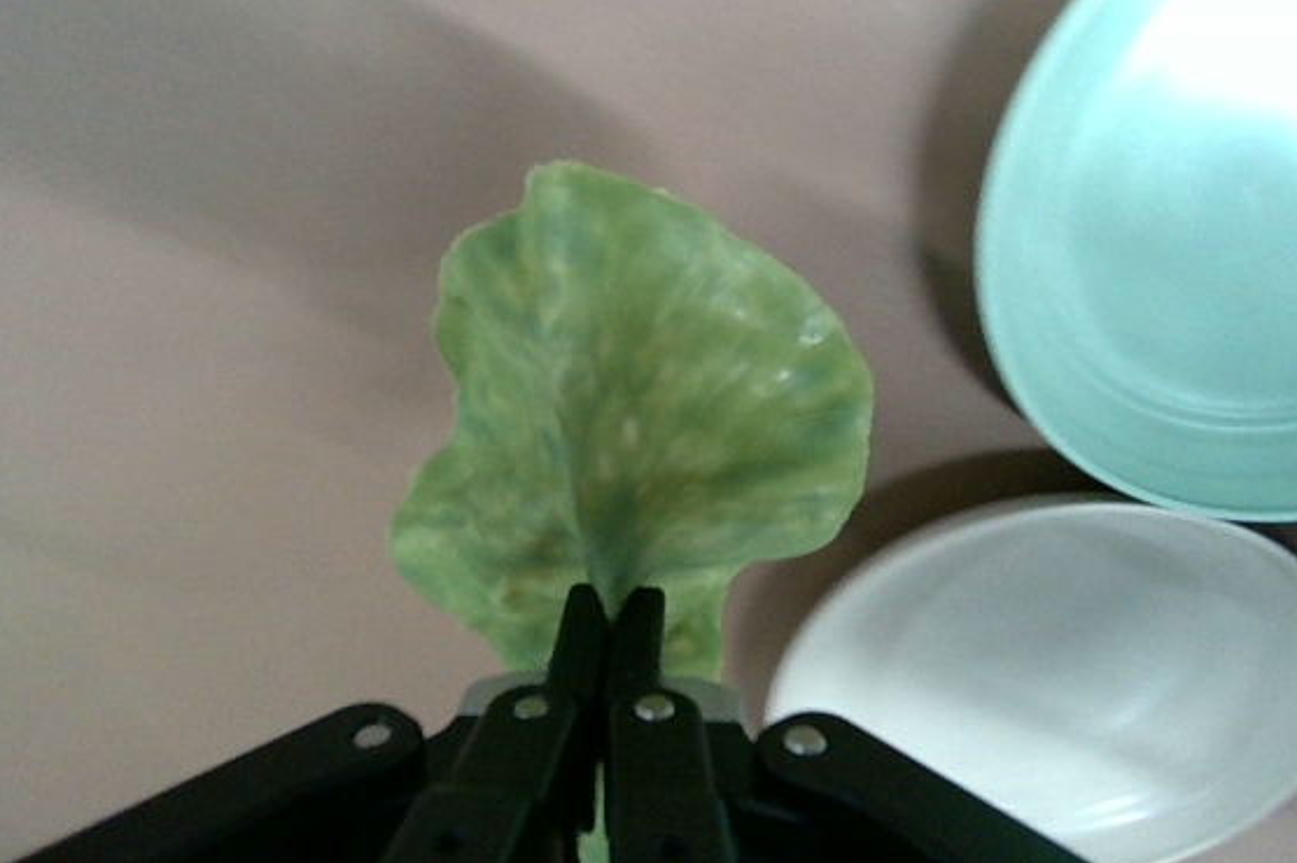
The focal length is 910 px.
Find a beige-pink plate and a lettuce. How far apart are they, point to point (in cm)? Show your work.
Beige-pink plate: pixel (1062, 677), depth ≈ 33.3 cm
Lettuce: pixel (642, 395), depth ≈ 14.9 cm
Difference across the image ≈ 19.1 cm
Depth difference = 33.3 - 14.9 = 18.4 cm
Distance = √(difference across the image² + depth difference²) = √(19.1² + 18.4²) = 26.5 cm
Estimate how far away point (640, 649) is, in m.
0.137
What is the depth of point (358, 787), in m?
0.103
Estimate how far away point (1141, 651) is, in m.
0.325
